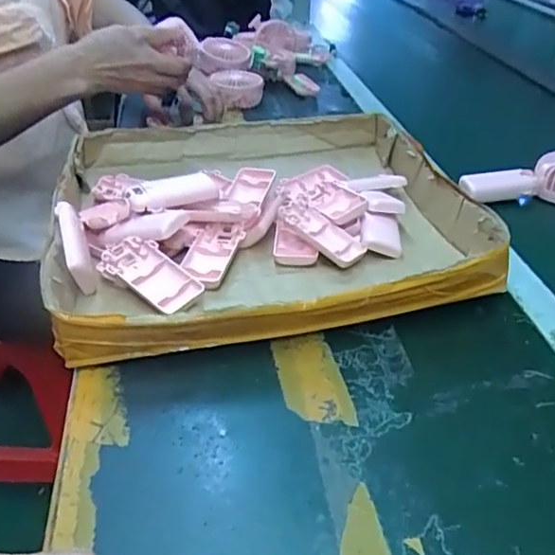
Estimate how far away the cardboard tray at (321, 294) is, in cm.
61.7
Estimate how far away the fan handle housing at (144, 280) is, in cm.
51.9
